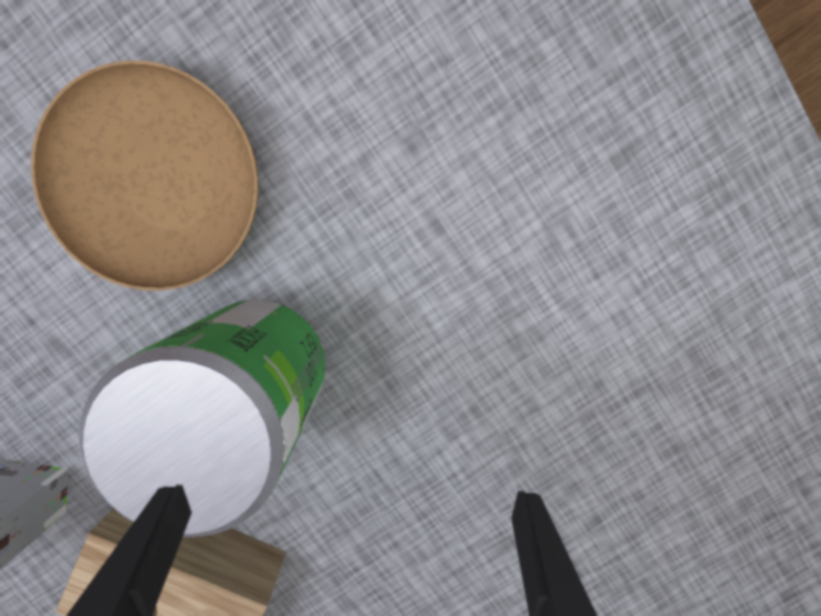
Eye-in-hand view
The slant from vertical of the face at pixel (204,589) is 88°.
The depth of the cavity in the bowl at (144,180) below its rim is 25 millimeters.
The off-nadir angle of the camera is 10°.
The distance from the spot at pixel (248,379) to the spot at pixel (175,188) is 142 millimeters.
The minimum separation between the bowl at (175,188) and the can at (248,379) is 17 millimeters.
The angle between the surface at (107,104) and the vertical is 54°.
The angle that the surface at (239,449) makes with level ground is 0°.
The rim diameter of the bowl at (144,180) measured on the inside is 104 millimeters.
